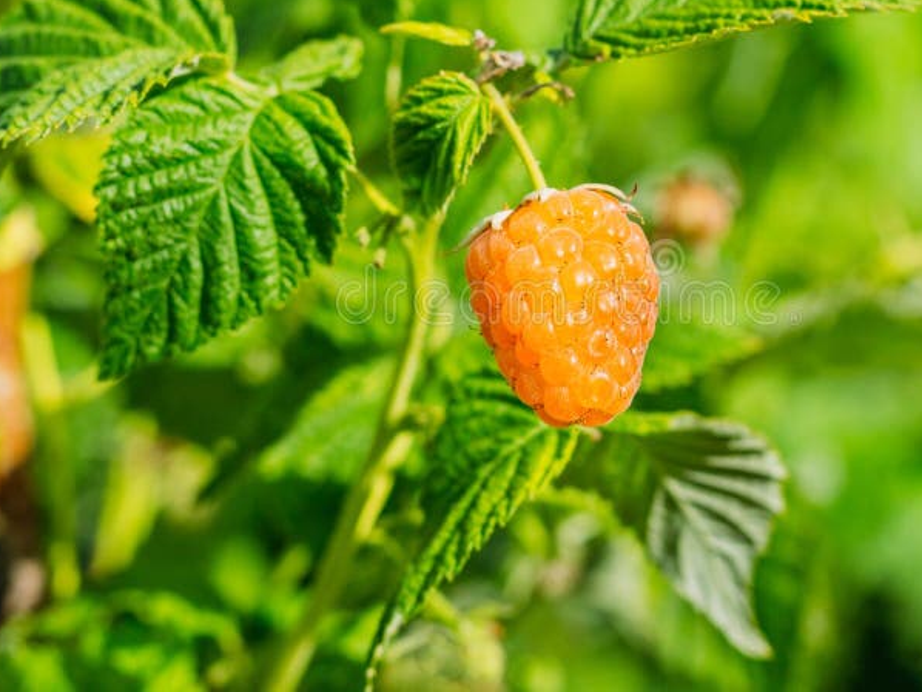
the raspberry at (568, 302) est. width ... 1.8 cm
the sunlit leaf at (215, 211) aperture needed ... 2.4 cm
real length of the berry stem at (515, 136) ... 1.2 cm
